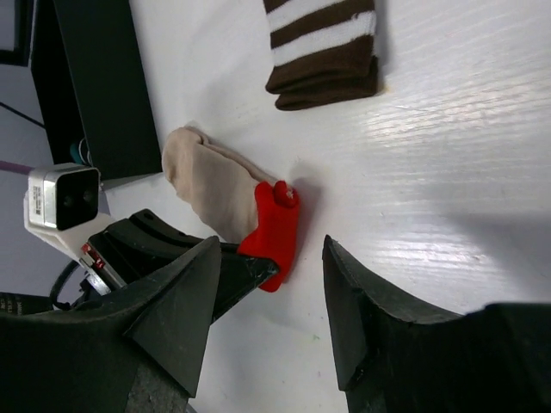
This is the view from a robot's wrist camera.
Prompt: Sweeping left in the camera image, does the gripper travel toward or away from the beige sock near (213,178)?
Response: Toward.

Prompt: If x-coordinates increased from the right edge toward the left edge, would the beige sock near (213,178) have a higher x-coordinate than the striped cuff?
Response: Yes.

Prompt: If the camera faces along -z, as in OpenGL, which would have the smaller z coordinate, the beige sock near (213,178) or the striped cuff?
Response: The beige sock.

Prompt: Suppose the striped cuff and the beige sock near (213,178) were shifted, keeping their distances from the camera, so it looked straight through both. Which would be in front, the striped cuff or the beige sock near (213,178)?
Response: The striped cuff.

